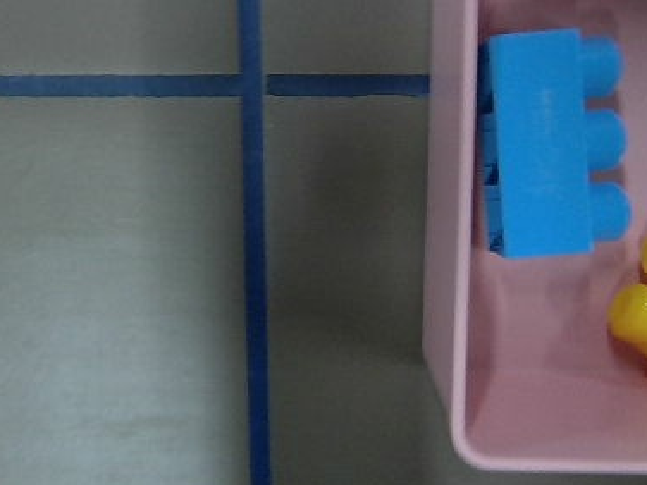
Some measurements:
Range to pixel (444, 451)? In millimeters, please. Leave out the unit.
393
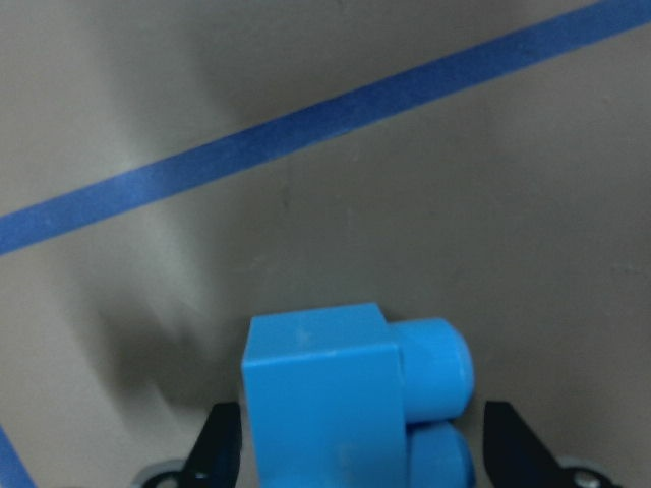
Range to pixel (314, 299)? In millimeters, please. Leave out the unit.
141
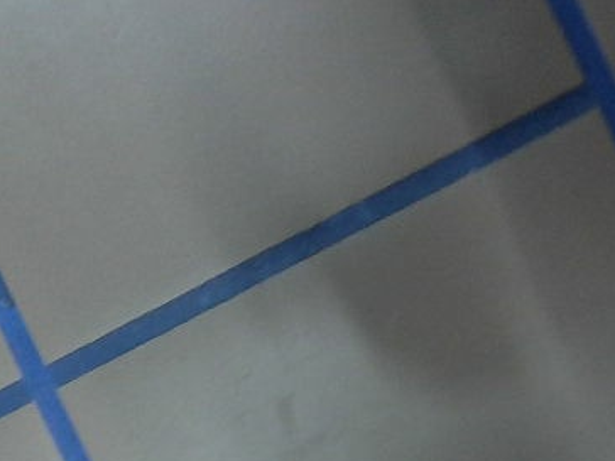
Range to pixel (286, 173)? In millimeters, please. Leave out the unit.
300
